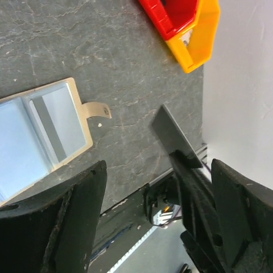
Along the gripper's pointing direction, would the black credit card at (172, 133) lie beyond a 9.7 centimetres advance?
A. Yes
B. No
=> B
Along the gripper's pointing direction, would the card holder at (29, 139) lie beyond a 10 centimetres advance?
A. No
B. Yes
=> A
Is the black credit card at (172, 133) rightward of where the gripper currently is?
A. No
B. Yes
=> B
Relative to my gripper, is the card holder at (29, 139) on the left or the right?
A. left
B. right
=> A
